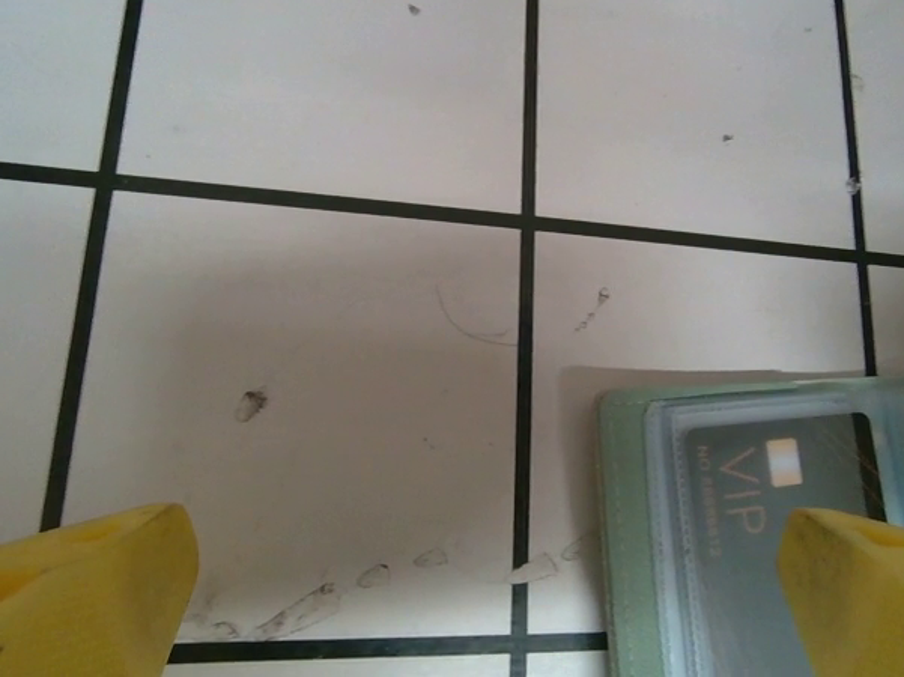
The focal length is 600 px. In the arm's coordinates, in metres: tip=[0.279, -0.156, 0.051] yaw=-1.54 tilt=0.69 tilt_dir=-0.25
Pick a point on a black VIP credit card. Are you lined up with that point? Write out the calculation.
Black VIP credit card: pixel (754, 473)
Spot straight below the gripper: (442, 506)
Offset right in the picture ≈ 0.073 m
Offset up in the picture ≈ 0.007 m
Picture right, in the arm's axes = (cos(yaw), sin(yaw)) = (cos(-1.54), sin(-1.54)) = (0.031, -1.000)
Picture up, in the arm's axes = (-sin(yaw), cos(yaw)) = (1.000, 0.031)
Move = offset right × picture right + offset up × picture up = 0.073 × (0.031, -1.000) + 0.007 × (1.000, 0.031) = (0.009, -0.073) m
Target = tip + move = (0.279, -0.156) + (0.009, -0.073) = (0.288, -0.229) m
Length of the move = √(0.009² + (-0.073)²) = 0.074 m
Lined up (within 0.02 m)? 0.074 ≥ 0.02, so no
